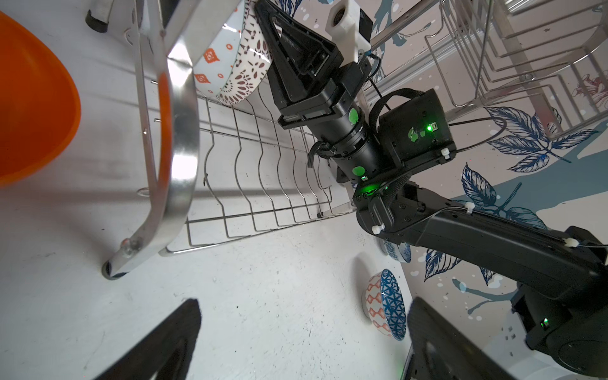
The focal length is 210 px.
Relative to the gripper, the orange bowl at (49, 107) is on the left.
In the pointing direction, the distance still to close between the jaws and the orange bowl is eight centimetres.
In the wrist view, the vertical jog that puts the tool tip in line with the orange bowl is seven centimetres up.
